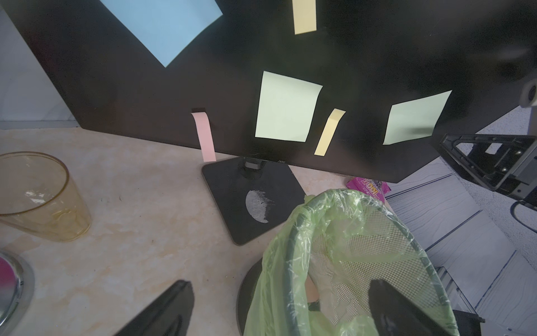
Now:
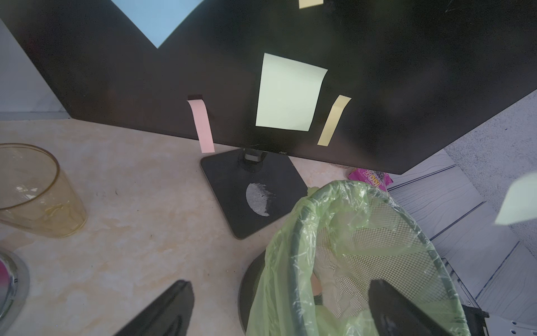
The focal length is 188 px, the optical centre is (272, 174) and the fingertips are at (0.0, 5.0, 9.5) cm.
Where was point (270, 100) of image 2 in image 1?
[269, 113]
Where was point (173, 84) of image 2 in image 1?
[178, 98]
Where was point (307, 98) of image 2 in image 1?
[303, 112]
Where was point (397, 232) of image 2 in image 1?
[391, 239]
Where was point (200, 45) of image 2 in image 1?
[205, 63]
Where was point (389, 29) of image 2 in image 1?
[379, 50]
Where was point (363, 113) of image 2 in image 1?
[358, 125]
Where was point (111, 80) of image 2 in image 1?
[120, 94]
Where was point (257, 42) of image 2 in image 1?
[258, 60]
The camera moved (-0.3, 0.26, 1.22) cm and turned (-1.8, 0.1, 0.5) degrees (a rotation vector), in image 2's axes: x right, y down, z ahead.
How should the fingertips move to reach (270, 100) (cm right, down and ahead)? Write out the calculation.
In image 1: (269, 113)
Lens distortion: small
With the camera's turn undone = (269, 113) rotated by (1.8, -0.1, -0.5) degrees = (268, 106)
Parallax in y = 106 - 100 = 6 px, too small to triangulate
Estimated depth: about 22.6 cm
Right of the camera: about -0.3 cm
Down from the camera: about -8.3 cm
Offset = (right, down, depth) - fingertips = (-0.3, -8.3, 22.6) - (0.0, 5.0, 9.5) = (-0.3, -13.3, 13.1) cm
Between the fingers? no
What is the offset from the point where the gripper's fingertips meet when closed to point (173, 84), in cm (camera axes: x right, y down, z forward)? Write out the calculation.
In image 1: (178, 98)
Lens distortion: small
With the camera's turn undone = (178, 98) rotated by (1.8, -0.1, -0.5) degrees = (176, 92)
Parallax in y = 92 - 84 = 8 px, too small to triangulate
Estimated depth: about 21.9 cm
Right of the camera: about -11.6 cm
Down from the camera: about -9.8 cm
Offset = (right, down, depth) - fingertips = (-11.6, -9.8, 21.9) - (0.0, 5.0, 9.5) = (-11.6, -14.8, 12.4) cm
Between the fingers? no
